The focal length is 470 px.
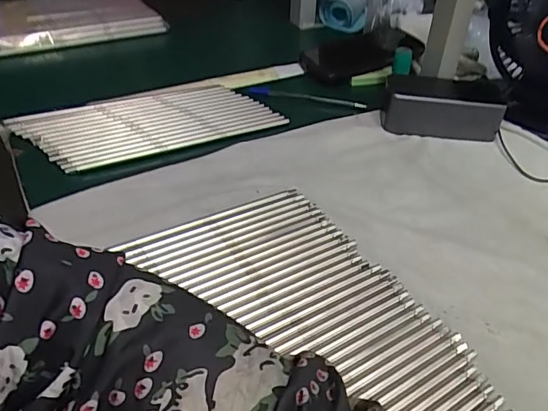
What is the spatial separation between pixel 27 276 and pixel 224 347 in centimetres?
8.6

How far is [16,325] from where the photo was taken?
19.8 cm

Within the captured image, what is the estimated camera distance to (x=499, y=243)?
1.301 ft

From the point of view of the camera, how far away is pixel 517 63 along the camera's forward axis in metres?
0.56

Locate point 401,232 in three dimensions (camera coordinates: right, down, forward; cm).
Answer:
(11.3, 2.4, 40.9)

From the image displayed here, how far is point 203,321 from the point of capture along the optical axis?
0.727 ft

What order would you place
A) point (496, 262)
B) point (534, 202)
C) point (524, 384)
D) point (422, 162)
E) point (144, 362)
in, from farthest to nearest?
point (422, 162) → point (534, 202) → point (496, 262) → point (524, 384) → point (144, 362)

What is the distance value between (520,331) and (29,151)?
1.538 feet

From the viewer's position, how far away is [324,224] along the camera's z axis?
411mm

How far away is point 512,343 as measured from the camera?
12.79 inches

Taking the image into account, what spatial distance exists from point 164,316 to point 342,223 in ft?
0.75

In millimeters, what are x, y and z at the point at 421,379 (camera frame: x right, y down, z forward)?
(96, 113, 297)

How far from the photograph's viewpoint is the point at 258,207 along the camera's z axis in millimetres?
423

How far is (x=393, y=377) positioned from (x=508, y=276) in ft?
0.48

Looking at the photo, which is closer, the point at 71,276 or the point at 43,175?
the point at 71,276

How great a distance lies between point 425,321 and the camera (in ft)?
1.09

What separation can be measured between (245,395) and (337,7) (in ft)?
2.48

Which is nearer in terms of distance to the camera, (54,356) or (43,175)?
(54,356)

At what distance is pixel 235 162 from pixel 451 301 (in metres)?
0.24

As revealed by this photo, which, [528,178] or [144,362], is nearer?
[144,362]

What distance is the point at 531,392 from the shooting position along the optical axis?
11.63 inches

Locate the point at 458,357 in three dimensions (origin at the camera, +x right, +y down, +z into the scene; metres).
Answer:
(0.126, 0.104, 0.310)

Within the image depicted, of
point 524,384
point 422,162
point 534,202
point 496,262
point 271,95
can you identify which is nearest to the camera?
point 524,384
